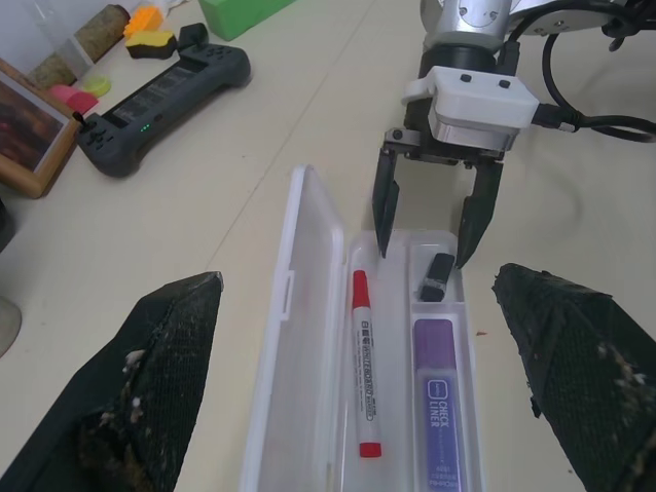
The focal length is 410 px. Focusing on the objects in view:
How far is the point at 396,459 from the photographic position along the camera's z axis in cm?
24.6

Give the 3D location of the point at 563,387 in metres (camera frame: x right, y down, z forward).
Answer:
(0.044, 0.026, 0.075)

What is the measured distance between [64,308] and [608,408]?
422 mm

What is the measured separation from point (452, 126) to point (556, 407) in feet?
0.525

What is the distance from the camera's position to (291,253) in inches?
8.67

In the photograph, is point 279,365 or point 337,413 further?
point 337,413

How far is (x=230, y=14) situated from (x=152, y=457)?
0.626 metres

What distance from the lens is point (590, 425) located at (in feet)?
0.222

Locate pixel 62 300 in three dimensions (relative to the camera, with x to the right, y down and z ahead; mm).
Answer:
(-249, 51, 377)

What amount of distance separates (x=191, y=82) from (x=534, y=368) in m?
0.489

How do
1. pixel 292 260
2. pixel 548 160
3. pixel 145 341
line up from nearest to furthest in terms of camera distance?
pixel 145 341 → pixel 292 260 → pixel 548 160

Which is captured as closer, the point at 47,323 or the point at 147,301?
the point at 147,301

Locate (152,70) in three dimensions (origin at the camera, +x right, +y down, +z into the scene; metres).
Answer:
(-0.258, -0.259, 0.596)

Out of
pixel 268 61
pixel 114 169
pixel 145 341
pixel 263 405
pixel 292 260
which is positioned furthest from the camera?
pixel 268 61

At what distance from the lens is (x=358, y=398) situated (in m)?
0.267

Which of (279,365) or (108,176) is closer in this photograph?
(279,365)

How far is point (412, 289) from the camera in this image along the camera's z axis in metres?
0.302

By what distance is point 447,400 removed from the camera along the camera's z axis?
0.257 meters

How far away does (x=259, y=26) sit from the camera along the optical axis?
0.591 m

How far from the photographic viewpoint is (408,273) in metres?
0.310

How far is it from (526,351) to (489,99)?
145 mm

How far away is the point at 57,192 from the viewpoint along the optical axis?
18.68 inches

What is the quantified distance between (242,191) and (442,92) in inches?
9.95
